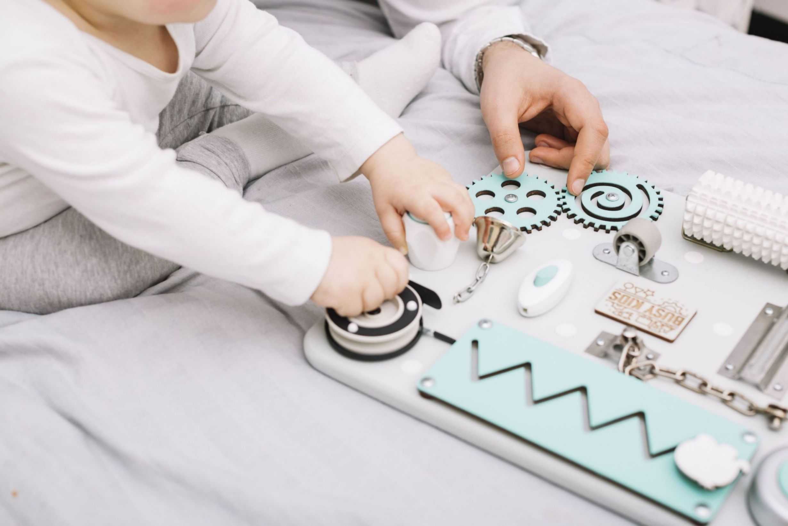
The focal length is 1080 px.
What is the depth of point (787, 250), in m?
0.631
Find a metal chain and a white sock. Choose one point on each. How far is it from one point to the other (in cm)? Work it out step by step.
Metal chain: at (476, 282), depth ~ 64.9 cm
White sock: at (369, 74), depth ~ 82.7 cm
Difference across the image ~ 17.1 cm
Depth difference = 82.7 - 64.9 = 17.8 cm
Total distance = sqrt(difference across the image**2 + depth difference**2) = sqrt(17.1**2 + 17.8**2) = 24.7 cm
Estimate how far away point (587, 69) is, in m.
0.858
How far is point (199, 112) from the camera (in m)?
0.808
